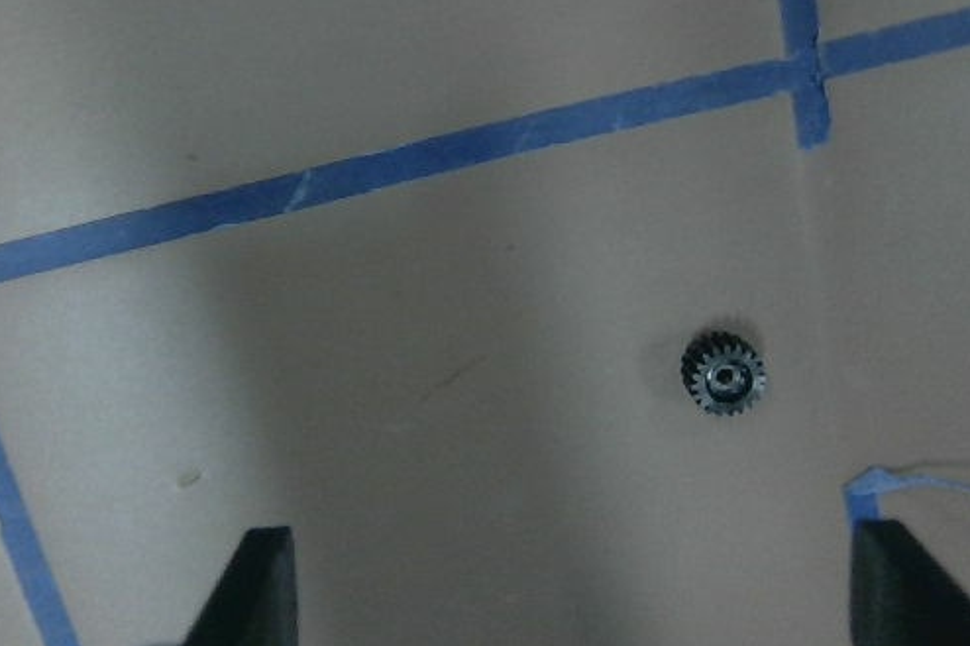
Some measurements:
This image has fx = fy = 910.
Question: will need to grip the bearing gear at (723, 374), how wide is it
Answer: 0.022 metres.

